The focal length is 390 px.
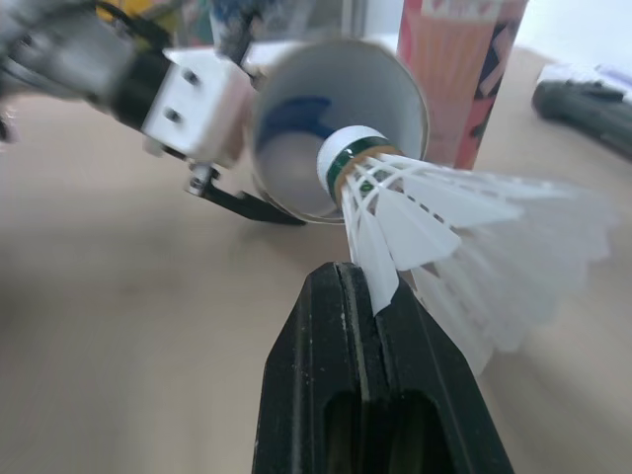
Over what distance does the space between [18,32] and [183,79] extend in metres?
0.087

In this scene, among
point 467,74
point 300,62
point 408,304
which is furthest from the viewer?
point 467,74

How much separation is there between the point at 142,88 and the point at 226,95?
5.0 cm

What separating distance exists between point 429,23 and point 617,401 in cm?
22.4

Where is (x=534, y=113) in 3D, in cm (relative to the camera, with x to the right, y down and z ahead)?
(26.8, -15.5, 47.9)

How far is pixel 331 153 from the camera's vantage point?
0.450ft

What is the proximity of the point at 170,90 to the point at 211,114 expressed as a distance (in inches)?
1.14

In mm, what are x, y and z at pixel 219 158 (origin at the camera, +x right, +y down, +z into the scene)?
(-57, -45, 219)

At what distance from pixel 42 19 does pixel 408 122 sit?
198 mm

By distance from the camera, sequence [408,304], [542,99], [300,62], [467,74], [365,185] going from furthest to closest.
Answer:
[542,99] → [467,74] → [300,62] → [365,185] → [408,304]

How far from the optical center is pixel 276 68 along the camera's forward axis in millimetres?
171

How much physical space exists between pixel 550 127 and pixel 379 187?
17.36 inches

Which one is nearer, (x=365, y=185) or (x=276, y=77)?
(x=365, y=185)

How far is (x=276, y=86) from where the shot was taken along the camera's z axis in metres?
0.177

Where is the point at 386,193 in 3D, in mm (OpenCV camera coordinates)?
(17, -11, 100)

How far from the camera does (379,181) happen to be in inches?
4.30

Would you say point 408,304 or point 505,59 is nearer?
point 408,304

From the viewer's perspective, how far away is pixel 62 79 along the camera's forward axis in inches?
8.30

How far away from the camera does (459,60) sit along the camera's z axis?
0.764ft

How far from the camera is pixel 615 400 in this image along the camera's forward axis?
19.2cm

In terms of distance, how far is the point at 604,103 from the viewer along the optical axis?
16.56 inches

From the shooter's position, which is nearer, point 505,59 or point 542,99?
point 505,59

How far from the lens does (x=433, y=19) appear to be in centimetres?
21.9
